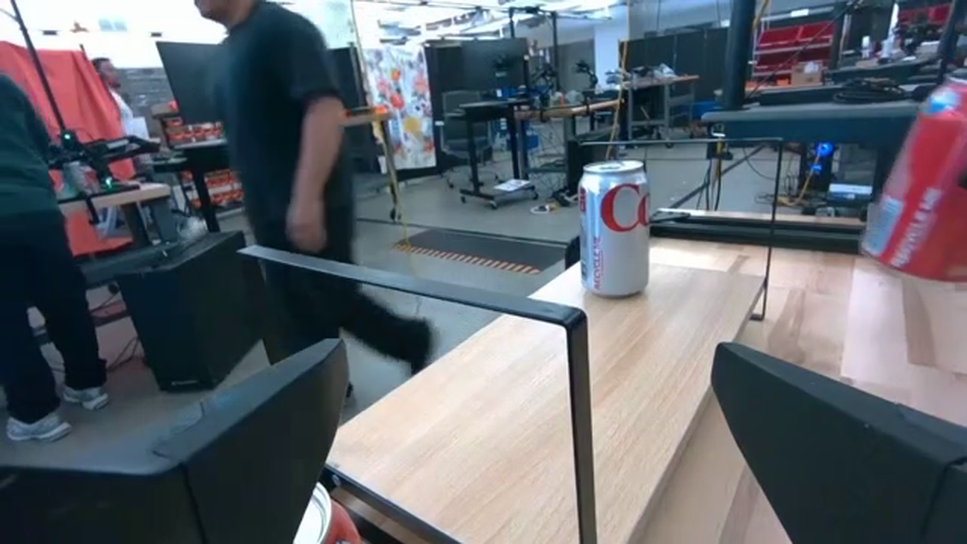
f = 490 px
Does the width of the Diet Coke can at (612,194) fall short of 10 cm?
Yes.

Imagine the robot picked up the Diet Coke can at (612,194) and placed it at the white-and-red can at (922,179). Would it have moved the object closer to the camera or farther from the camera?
Closer.

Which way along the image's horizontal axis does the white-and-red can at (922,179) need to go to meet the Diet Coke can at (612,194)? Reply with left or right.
Left.

